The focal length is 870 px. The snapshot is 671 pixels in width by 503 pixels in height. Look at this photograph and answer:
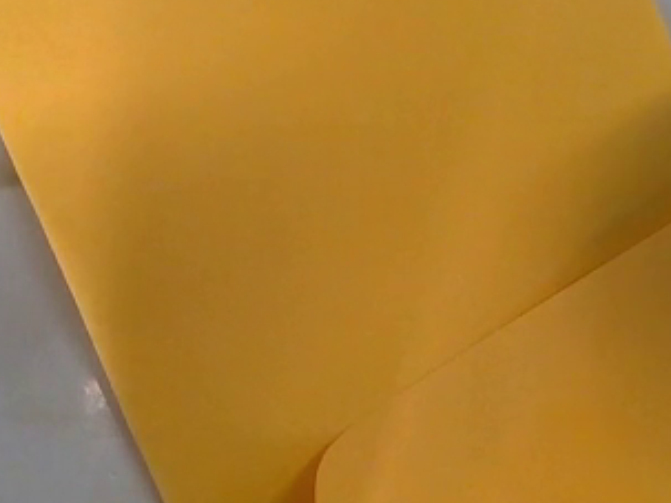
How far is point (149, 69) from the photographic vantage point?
0.100 meters

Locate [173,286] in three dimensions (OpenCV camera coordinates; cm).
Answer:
(-1.8, 0.4, 9.6)

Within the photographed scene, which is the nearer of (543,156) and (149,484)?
(149,484)

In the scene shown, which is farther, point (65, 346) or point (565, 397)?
point (565, 397)

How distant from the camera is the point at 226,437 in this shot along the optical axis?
95 millimetres

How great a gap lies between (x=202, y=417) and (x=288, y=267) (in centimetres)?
2.0

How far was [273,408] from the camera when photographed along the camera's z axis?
0.320 ft

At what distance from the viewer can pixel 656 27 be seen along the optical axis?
134 millimetres

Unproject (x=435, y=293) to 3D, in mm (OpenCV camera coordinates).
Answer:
(12, 5, 109)

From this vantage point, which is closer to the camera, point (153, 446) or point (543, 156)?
point (153, 446)

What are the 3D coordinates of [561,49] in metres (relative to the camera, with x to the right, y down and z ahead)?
(0.032, -0.029, 0.125)

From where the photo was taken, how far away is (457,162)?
11.4cm

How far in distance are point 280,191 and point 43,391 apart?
35mm

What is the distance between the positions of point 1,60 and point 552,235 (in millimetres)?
72

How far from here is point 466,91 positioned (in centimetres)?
11.7

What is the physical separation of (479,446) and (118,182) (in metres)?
0.053

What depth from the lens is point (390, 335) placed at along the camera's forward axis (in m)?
0.105

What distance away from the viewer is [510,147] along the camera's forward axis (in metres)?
0.118

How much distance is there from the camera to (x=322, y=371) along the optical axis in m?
0.101
